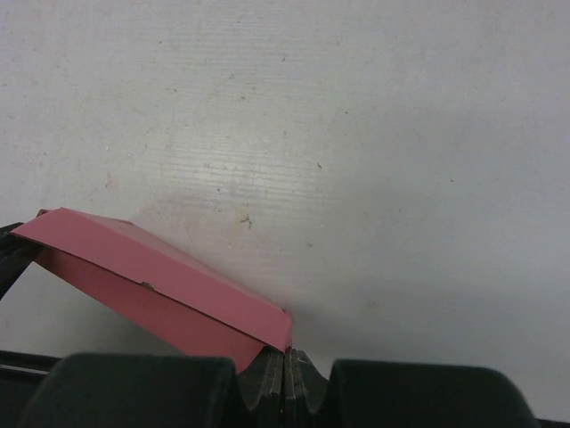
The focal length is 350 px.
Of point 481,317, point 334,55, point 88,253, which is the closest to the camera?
point 88,253

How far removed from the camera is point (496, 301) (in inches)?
8.30

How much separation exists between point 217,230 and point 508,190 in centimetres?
18.4

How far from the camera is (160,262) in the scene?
0.156 m

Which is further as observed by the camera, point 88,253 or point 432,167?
point 432,167

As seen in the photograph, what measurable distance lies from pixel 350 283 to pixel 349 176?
2.64 inches

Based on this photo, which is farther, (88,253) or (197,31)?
(197,31)

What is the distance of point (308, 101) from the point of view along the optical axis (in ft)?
0.757

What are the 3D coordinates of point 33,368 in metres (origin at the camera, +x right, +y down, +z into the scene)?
(-0.167, 0.104, 0.231)

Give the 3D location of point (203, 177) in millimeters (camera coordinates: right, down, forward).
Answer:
(-53, -23, 233)

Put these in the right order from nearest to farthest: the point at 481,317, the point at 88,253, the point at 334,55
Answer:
the point at 88,253
the point at 481,317
the point at 334,55

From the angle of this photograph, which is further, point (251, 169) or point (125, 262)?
point (251, 169)

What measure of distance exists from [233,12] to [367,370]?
258mm

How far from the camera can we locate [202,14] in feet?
0.795

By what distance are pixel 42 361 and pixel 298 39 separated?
276 millimetres

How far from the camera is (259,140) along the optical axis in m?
0.232

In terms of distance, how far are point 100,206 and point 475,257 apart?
0.809 ft

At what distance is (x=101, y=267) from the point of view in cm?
14.6

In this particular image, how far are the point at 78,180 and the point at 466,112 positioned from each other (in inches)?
10.32

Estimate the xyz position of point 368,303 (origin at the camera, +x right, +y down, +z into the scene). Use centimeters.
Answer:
(5.3, 5.6, 21.8)

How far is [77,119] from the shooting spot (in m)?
0.245

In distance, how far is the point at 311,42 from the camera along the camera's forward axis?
234 millimetres

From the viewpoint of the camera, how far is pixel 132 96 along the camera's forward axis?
0.795 ft
